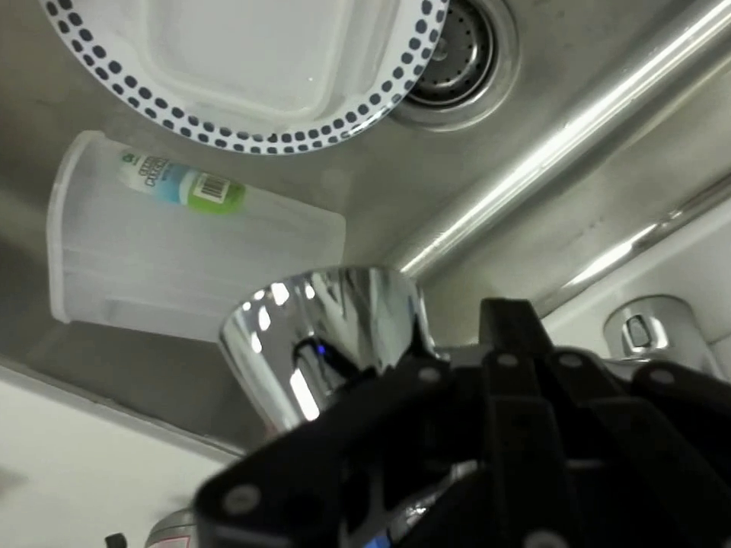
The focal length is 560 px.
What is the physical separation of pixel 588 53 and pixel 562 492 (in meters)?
0.38

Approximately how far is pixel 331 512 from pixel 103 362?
1.607 feet

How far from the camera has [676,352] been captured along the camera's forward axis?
318mm

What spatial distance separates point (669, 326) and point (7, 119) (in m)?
0.50

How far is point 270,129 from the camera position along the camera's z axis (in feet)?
1.41

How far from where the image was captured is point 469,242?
460 millimetres

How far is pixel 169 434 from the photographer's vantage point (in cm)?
51.1

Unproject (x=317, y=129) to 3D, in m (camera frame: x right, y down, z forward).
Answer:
(-0.035, -0.110, 0.425)

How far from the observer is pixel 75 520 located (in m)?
0.61

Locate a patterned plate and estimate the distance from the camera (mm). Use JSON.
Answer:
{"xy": [255, 141], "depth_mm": 438}

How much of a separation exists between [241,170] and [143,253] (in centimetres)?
10.0

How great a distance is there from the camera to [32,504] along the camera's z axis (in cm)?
59.6

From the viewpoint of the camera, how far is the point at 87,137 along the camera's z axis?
415 mm

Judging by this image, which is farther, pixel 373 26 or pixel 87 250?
pixel 87 250

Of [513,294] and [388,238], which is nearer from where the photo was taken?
[513,294]

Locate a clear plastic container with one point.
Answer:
(177, 244)

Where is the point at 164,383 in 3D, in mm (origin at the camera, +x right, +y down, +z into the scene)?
(-187, 102, 535)

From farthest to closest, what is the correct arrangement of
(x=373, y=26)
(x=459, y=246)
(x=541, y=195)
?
(x=459, y=246), (x=541, y=195), (x=373, y=26)

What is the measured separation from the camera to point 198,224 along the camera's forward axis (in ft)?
1.40
